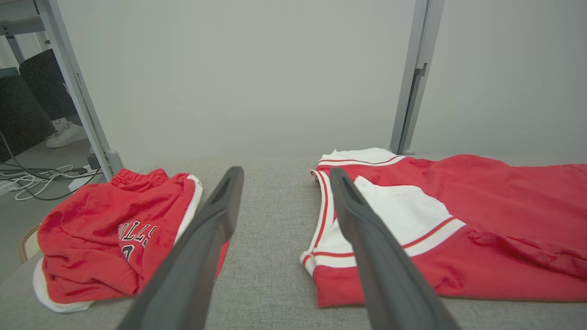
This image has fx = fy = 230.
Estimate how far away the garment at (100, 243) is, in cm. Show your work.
Actual size ≈ 18.5 cm
Opposite edges: (54, 310), (151, 172)
Apparent size = √((151 − 54)² + (310 − 172)²) = 169 px
Distance = focal length × actual size ÷ apparent size = 230 × 18.5 ÷ 169 = 25.2 cm
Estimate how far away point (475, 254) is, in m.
0.207
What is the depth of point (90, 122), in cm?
80.9
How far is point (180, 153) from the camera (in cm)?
79.9
